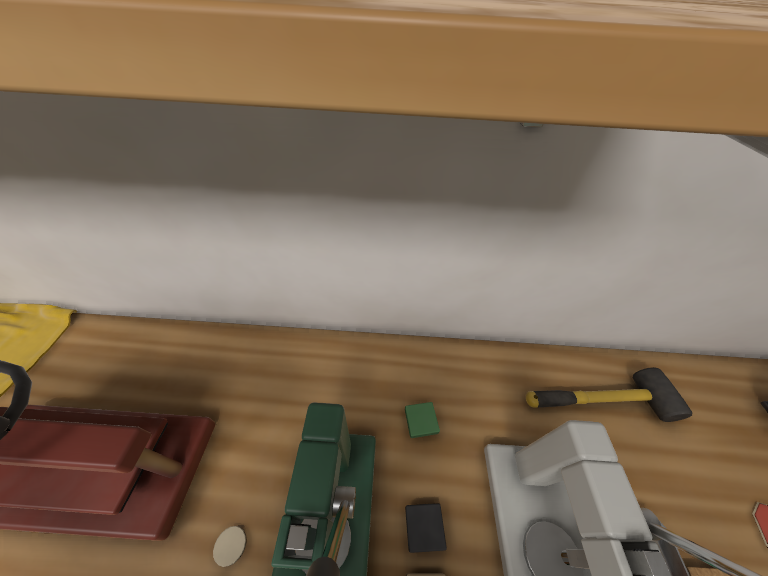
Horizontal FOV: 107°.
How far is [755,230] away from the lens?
45.8cm

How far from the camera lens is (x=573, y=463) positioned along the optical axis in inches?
14.69

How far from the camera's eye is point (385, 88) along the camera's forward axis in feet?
0.207

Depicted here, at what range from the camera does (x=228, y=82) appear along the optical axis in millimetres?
64

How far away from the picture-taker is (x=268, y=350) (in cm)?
69.1

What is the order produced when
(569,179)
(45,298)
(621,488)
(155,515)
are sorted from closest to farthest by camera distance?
(621,488) → (569,179) → (155,515) → (45,298)

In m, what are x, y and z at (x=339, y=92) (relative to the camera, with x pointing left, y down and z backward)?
(0.010, -0.044, -0.064)

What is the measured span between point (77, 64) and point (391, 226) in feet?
1.440

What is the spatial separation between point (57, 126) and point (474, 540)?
2.892ft

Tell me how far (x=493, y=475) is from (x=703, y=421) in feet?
1.654

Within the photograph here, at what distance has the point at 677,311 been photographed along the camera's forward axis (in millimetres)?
614

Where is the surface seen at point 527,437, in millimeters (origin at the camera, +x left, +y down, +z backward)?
(-291, 303, -582)

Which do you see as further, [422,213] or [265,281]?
[265,281]

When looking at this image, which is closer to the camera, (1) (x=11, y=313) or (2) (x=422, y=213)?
(2) (x=422, y=213)

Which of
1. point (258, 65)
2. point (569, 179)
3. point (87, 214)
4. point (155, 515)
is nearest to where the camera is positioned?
point (258, 65)

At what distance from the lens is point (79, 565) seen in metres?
0.438

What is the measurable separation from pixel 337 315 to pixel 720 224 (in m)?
0.707

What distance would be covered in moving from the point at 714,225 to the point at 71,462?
3.175ft

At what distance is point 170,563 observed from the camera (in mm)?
443

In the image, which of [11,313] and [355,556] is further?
[11,313]

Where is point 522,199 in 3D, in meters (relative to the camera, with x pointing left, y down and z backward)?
(-0.212, -0.136, -0.440)

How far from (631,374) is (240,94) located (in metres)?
0.912

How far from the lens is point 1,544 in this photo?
45.0 cm
